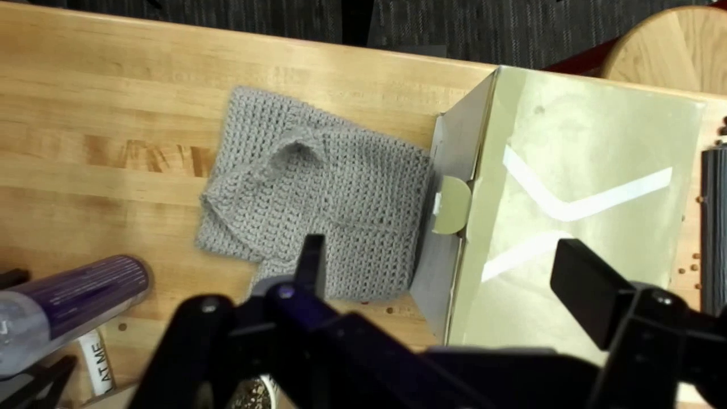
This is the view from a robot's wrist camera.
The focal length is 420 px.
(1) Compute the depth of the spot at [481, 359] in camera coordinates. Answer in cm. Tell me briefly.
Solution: The estimated depth of the spot at [481, 359] from the camera is 9.3 centimeters.
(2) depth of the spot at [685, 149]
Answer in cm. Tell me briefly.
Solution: The camera sees the spot at [685, 149] at a depth of 22.1 centimeters.
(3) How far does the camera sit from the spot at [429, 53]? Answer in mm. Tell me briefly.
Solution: The spot at [429, 53] sits 1301 millimeters from the camera.
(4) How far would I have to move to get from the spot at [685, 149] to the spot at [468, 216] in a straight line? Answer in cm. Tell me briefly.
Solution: The spot at [468, 216] lies at a distance from the spot at [685, 149] of about 12.1 centimeters.
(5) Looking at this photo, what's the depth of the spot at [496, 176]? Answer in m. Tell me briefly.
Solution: In camera coordinates, the spot at [496, 176] has a depth of 0.219 meters.
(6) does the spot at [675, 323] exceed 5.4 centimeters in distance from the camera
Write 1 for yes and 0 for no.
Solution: 1
